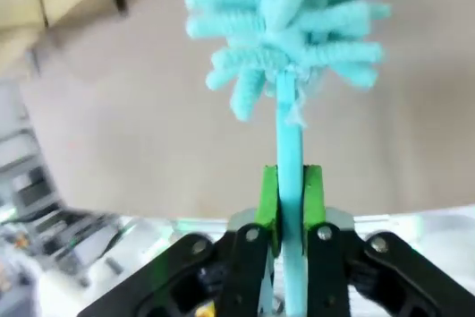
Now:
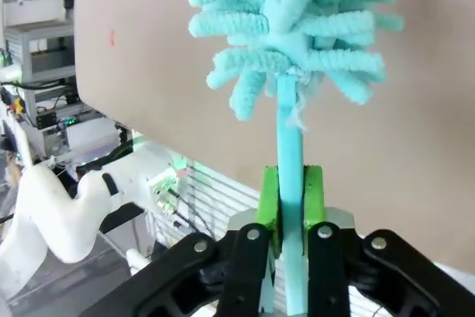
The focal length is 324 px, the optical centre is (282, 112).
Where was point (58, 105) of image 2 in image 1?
[59, 229]
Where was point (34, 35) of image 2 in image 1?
[15, 172]
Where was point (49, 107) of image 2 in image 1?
[52, 233]
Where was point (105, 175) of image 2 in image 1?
[107, 260]
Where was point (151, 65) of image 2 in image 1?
[105, 152]
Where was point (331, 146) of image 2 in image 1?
[247, 154]
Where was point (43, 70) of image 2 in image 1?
[34, 201]
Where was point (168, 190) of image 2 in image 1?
hidden
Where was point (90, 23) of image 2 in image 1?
[51, 138]
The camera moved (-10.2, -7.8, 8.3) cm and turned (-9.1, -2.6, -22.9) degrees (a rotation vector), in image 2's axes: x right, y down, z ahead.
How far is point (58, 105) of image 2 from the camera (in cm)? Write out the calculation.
In image 1: (59, 229)
Lens distortion: too large to triangulate
Estimated depth ≈ 190.5 cm
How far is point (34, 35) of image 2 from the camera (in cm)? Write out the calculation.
In image 1: (15, 172)
Lens distortion: too large to triangulate
Estimated depth ≈ 162.1 cm
